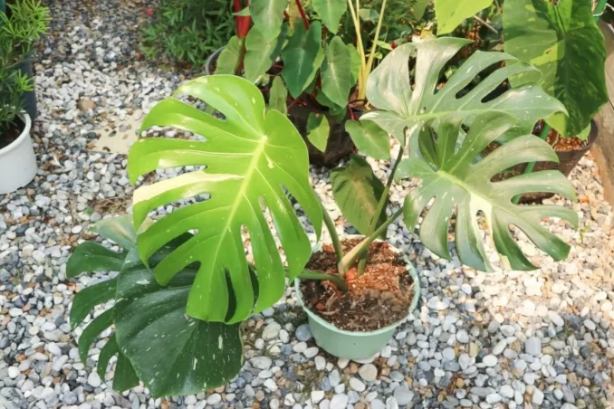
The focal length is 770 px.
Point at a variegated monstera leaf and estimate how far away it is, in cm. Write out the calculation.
Location: (233, 202)
Edge pixels: (213, 75), (240, 319)
Span in the image = sqrt((240 - 213)^2 + (319 - 75)^2) = 245 px
Actual span: about 32.8 cm
Distance from the camera = focal length * actual span / span in the image = 770 * 32.8 / 245 = 103.1 cm
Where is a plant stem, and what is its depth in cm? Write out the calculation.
Location: (380, 208)
Edge pixels: (358, 275), (401, 147)
Span in the image = sqrt((401 - 358)^2 + (275 - 147)^2) = 135 px
Actual span: about 22.5 cm
Distance from the camera = focal length * actual span / span in the image = 770 * 22.5 / 135 = 128.3 cm
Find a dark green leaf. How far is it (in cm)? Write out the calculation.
Location: (482, 194)
Edge pixels: (402, 163), (576, 224)
Span in the image = sqrt((576 - 402)^2 + (224 - 163)^2) = 184 px
Actual span: about 24.9 cm
Distance from the camera = focal length * actual span / span in the image = 770 * 24.9 / 184 = 104.2 cm
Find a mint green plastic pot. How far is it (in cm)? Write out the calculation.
Location: (353, 338)
Edge pixels: (315, 339), (415, 308)
Span in the image = sqrt((415 - 315)^2 + (339 - 308)^2) = 105 px
Actual span: about 18.5 cm
Distance from the camera = focal length * actual span / span in the image = 770 * 18.5 / 105 = 135.7 cm
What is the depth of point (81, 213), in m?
1.654
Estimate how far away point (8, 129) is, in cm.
165.1
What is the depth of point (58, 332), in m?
1.442
